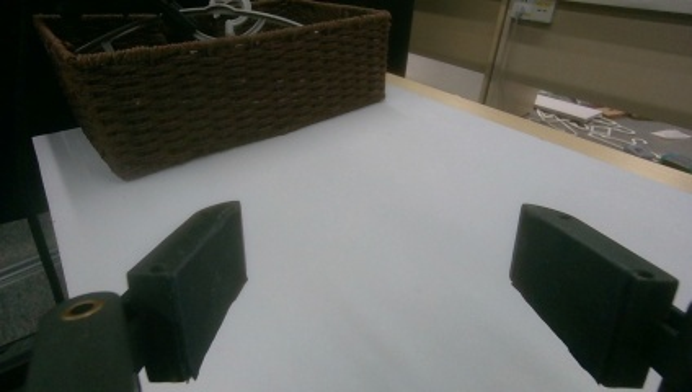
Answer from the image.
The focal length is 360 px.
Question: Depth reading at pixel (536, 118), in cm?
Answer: 215.5 cm

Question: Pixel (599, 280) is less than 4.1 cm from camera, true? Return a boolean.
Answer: false

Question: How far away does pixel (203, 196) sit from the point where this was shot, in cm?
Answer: 34.3 cm

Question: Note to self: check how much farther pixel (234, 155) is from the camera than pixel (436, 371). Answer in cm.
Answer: 20.0 cm

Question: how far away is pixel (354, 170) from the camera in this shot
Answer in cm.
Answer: 38.5 cm

